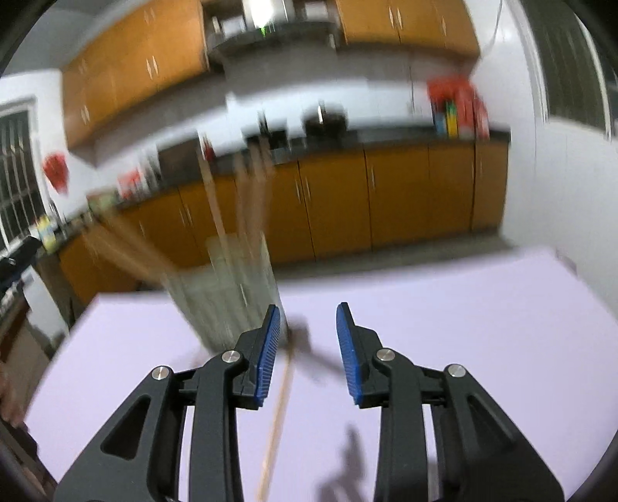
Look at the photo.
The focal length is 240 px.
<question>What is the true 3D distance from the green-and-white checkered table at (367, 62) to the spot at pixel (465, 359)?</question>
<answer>can't see any green-and-white checkered table</answer>
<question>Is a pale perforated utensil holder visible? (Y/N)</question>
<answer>Y</answer>
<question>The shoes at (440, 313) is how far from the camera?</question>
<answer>shoes not visible</answer>
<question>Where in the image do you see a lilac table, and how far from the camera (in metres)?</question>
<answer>(464, 317), 0.30 metres</answer>
